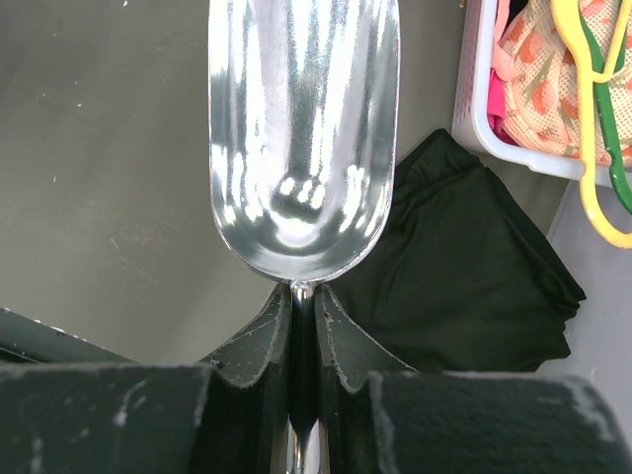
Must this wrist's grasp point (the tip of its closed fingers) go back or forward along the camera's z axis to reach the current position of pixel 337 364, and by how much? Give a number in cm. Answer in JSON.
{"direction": "back", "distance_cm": 7.3}

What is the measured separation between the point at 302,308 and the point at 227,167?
5.8cm

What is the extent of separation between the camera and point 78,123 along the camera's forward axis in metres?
0.354

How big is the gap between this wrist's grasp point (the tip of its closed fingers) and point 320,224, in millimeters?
28

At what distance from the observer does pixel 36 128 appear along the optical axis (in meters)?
0.347

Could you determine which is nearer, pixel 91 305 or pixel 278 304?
pixel 278 304

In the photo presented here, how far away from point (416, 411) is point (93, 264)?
0.389m

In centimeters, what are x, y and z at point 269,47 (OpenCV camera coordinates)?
(-1.6, -6.4, 12.8)

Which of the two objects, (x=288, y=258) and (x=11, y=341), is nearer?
(x=288, y=258)

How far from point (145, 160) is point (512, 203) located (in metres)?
0.373

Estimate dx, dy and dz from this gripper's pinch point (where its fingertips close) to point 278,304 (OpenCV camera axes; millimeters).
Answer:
(-7, -1, -31)

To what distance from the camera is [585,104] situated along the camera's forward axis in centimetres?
32.5

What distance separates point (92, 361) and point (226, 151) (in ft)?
1.041

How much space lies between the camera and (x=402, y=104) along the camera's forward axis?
1.378 feet

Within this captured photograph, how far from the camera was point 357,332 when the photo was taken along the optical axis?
0.320 feet

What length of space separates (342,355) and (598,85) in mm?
377

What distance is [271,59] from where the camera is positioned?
0.424ft

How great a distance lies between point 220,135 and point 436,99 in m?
0.358

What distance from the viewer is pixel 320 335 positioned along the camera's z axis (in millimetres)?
95

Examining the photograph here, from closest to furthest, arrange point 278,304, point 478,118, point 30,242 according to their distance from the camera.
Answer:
point 278,304 → point 478,118 → point 30,242

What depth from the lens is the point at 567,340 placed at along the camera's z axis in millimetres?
420

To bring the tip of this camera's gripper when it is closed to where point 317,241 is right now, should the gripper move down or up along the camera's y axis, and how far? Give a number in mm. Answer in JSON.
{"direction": "up", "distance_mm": 20}

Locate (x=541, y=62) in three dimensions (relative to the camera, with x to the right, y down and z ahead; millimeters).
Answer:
(210, -165, 355)

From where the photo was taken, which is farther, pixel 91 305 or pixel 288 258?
pixel 91 305

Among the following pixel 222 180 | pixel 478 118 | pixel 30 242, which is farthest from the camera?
pixel 30 242

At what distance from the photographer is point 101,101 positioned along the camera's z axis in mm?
358

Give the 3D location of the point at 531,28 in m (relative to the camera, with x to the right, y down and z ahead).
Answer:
(0.205, -0.202, 0.364)
